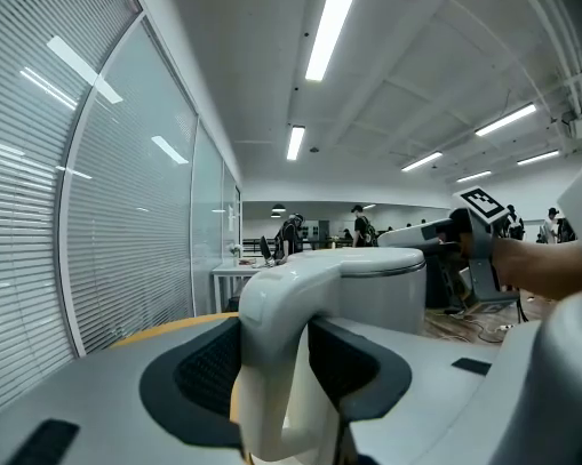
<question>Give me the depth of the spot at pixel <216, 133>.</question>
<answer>Depth: 1.8 metres.</answer>
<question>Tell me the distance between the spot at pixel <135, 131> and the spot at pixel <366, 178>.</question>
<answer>4.8 metres</answer>
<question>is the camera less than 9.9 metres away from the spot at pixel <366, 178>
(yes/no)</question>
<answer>yes</answer>
